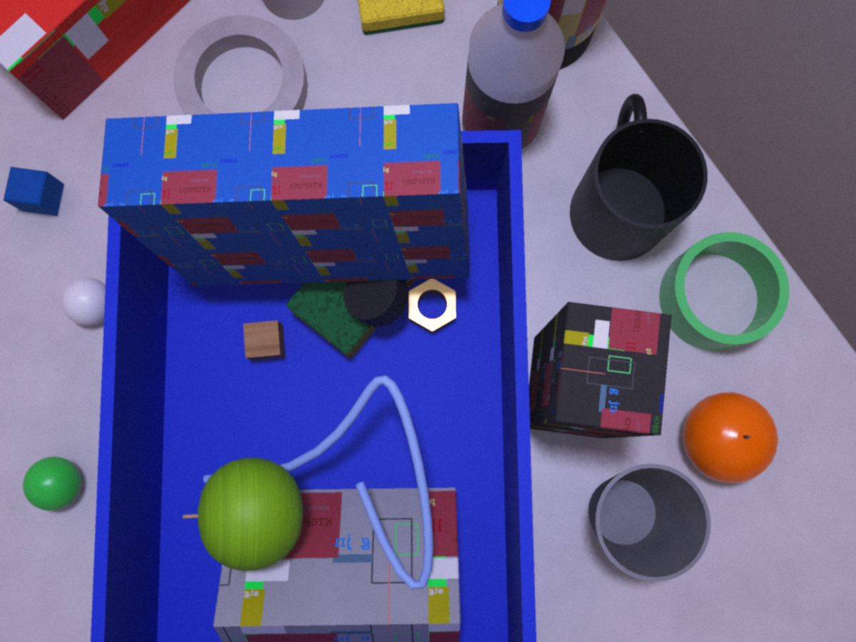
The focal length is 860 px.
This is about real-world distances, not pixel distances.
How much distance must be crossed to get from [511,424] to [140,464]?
0.930ft

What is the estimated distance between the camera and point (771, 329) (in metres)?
0.683

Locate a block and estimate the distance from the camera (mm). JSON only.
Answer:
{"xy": [33, 191], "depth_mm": 712}

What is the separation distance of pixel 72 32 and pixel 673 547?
615 mm

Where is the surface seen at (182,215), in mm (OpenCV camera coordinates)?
(-149, -64, 525)

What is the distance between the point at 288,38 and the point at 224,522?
1.364ft

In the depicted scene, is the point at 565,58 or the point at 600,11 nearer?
the point at 600,11

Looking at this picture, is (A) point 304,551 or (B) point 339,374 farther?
(B) point 339,374

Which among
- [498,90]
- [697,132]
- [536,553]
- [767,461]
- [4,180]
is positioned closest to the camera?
[498,90]

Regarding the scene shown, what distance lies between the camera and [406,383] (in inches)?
28.45

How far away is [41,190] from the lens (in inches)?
28.07

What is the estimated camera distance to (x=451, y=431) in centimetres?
71.7

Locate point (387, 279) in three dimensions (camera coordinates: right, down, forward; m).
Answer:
(-0.031, -0.032, 0.656)

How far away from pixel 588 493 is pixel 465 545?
0.360ft

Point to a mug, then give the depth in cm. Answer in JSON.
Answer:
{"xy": [638, 185], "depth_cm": 74.6}

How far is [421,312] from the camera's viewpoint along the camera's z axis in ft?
2.399

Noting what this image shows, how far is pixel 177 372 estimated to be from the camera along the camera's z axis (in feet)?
2.376

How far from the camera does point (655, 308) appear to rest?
0.734 meters

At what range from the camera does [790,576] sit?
2.304 ft
